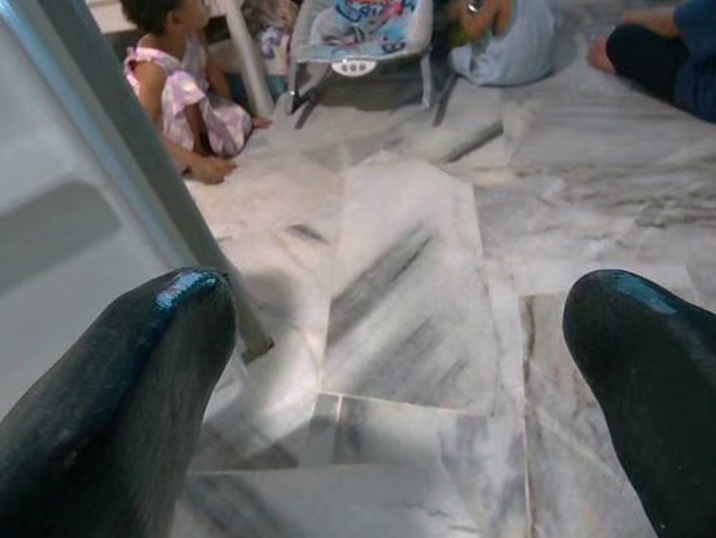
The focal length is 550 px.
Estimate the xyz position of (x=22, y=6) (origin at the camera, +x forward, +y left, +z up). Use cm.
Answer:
(35.0, 21.3, 16.7)

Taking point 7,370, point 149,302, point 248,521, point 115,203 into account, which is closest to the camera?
point 149,302

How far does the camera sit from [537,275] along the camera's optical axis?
3.464 feet

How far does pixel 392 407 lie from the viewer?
3.046 ft

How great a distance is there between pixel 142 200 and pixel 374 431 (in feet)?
1.95

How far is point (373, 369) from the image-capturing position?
98.2cm

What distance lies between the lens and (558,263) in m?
1.07

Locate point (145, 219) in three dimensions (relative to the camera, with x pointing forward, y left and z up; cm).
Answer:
(44.8, 17.3, 4.0)

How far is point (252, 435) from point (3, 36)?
0.74 meters

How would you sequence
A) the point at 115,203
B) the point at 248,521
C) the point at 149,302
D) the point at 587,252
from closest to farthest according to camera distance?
the point at 149,302
the point at 115,203
the point at 248,521
the point at 587,252

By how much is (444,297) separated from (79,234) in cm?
71.0

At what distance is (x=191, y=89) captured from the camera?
132.4 cm

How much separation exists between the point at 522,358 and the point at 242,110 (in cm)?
104.5

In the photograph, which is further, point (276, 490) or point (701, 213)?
point (701, 213)

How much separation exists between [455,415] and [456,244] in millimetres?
384

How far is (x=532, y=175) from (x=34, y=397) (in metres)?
1.29

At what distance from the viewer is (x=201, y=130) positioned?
1447 mm

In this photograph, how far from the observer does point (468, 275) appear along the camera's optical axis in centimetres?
108.5

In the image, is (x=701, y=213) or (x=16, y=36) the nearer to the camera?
(x=16, y=36)

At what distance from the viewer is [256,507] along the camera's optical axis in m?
0.86

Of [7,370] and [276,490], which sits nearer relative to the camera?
[7,370]

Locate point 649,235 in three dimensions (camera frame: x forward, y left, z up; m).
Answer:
(1.074, -0.578, 0.067)

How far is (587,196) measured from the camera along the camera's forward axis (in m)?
1.18
